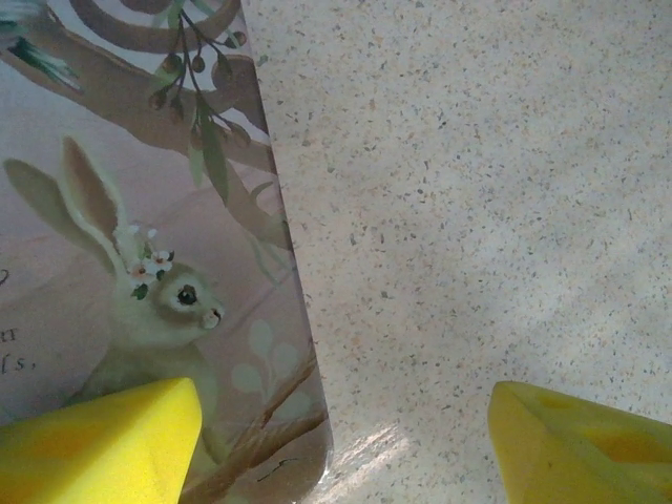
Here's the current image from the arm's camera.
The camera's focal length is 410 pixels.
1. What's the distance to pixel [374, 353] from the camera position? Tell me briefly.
It's about 20.1 centimetres away.
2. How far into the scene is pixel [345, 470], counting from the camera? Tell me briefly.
About 19.1 centimetres.
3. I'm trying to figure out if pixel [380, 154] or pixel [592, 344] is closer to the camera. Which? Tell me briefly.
Pixel [380, 154], I think.
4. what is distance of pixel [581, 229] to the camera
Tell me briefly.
25.7 centimetres, roughly.
